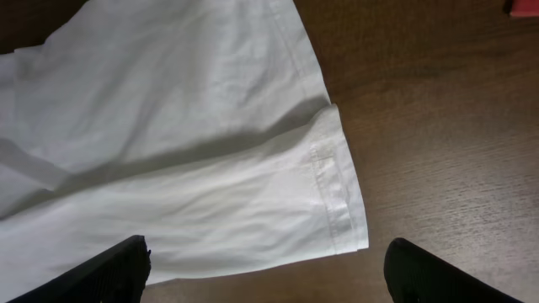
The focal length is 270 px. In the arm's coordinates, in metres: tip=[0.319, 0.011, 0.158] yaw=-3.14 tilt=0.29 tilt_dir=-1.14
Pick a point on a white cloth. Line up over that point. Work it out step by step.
White cloth: at (171, 146)
Going straight down, the gripper lands at: (289, 158)
Gap right in the image ≈ -0.118 m
Gap up in the image ≈ 0.009 m
Image right, in the arm's axes = (cos(yaw), sin(yaw)) = (cos(-3.14), sin(-3.14)) = (-1.000, -0.002)
Image up, in the arm's axes = (-sin(yaw), cos(yaw)) = (0.002, -1.000)
Move = gap right × image right + gap up × image up = -0.118 × (-1.000, -0.002) + 0.009 × (0.002, -1.000) = (0.118, -0.009) m
Target = tip + move = (0.319, 0.011) + (0.118, -0.009) = (0.437, 0.002) m
Length of the move = √(0.118² + (-0.009)²) = 0.118 m
Lined up before moving (within 0.02 m)? 0.118 ≥ 0.02, so no
